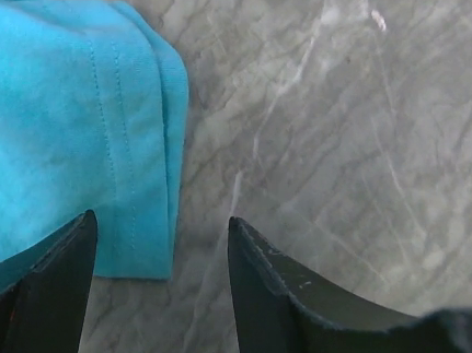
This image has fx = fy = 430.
The distance between the lens and the teal cloth located at column 0, row 108 is 121 mm.
In the left-right direction, the teal cloth located at column 0, row 108 is displaced from the claw by 45 mm left.
